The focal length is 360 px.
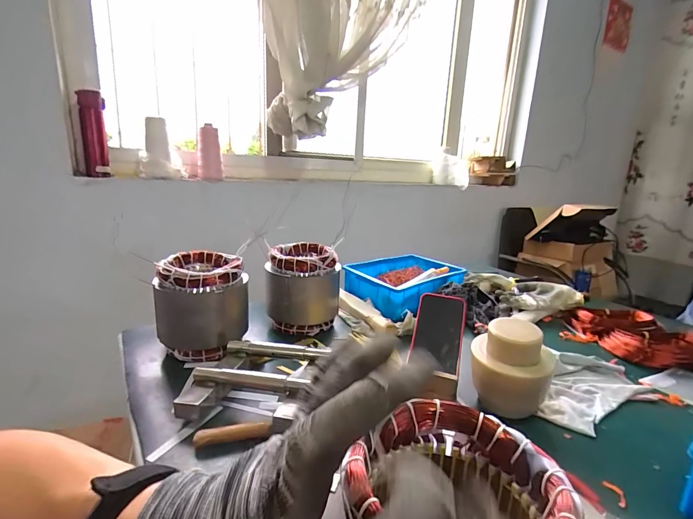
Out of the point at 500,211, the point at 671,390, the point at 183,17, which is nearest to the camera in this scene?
the point at 671,390

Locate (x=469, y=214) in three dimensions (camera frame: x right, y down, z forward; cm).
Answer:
(56.5, -20.8, 164.2)

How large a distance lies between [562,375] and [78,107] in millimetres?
1250

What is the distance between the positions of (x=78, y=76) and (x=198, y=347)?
81.9 centimetres

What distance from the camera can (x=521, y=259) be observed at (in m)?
1.790

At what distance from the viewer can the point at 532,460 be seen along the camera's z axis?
24.0cm

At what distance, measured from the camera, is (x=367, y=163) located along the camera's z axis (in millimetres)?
1498

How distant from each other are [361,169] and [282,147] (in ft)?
1.187

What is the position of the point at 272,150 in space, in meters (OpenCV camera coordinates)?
(-0.264, -0.388, 1.278)

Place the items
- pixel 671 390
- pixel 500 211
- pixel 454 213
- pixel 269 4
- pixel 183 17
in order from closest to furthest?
pixel 671 390 → pixel 269 4 → pixel 183 17 → pixel 454 213 → pixel 500 211

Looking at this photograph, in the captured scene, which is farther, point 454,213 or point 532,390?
point 454,213

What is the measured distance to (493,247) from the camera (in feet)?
5.704

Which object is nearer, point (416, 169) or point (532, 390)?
point (532, 390)

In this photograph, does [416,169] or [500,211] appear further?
[500,211]

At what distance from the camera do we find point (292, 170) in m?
1.329

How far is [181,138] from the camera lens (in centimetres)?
126.1

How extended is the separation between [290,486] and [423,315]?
35.02 inches

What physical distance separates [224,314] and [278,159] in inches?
32.03

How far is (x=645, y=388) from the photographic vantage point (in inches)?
23.17

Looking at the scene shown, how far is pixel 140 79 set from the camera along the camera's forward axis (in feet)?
3.913

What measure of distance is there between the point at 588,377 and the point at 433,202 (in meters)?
0.999

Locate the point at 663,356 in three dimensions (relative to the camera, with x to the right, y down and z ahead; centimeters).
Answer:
(59.5, 18.3, 67.3)

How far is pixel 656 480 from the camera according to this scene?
1.425ft
